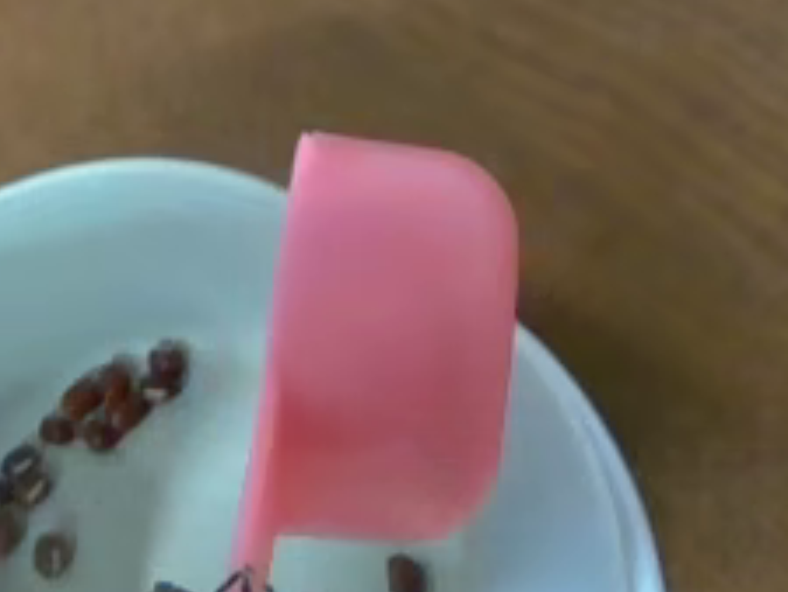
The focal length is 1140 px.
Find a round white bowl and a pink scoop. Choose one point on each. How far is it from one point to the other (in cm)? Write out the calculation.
Round white bowl: pixel (106, 257), depth ≈ 20.1 cm
Pink scoop: pixel (394, 274), depth ≈ 11.2 cm
Difference across the image ≈ 4.0 cm
Depth difference = 20.1 - 11.2 = 8.9 cm
Distance = sqrt(difference across the image^2 + depth difference^2) = sqrt(4.0^2 + 8.9^2) = 9.8 cm
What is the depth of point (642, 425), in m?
0.22
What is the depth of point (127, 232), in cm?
19.6
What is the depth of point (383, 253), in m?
0.11
